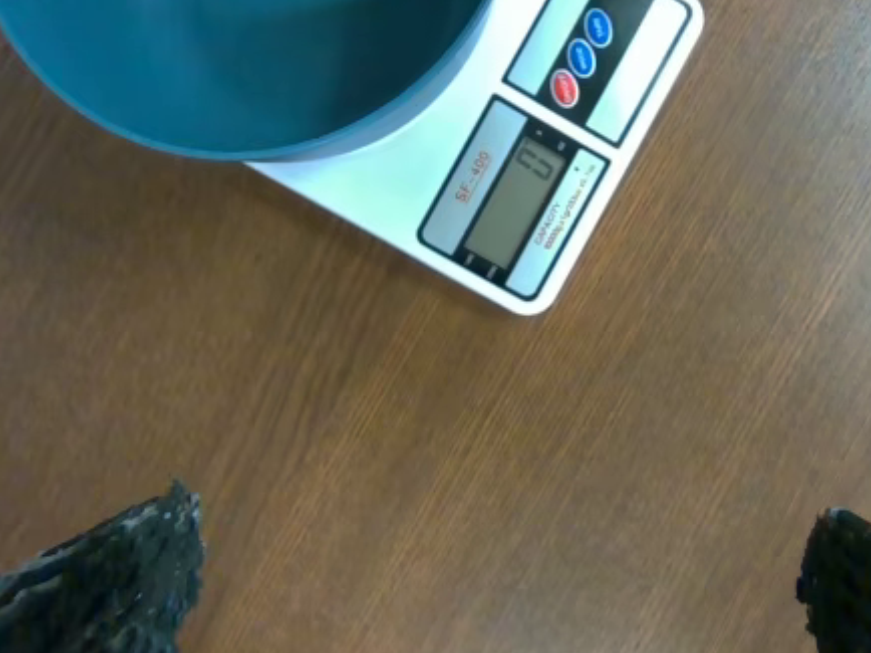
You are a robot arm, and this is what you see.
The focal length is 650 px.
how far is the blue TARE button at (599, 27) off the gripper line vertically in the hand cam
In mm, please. up: 58
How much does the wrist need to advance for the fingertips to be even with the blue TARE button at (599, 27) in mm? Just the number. 222
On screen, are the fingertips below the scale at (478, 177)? yes
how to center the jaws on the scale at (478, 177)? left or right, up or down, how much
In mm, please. left: 14, then up: 2
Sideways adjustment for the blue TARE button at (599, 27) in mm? right: 36
